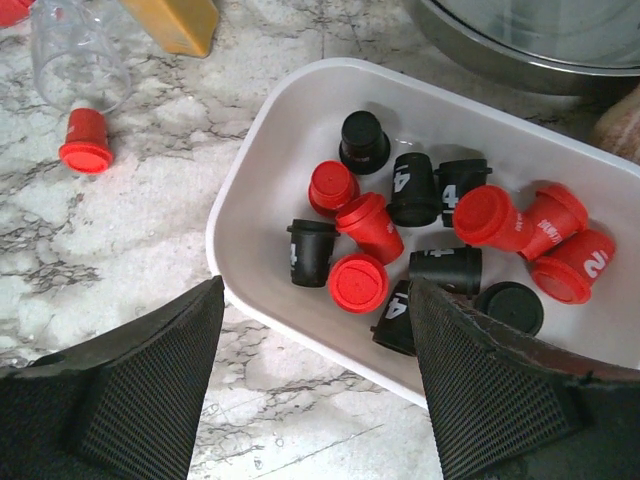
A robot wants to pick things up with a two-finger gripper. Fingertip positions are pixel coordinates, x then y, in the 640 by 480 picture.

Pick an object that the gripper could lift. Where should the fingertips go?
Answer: [[58, 141], [132, 114]]

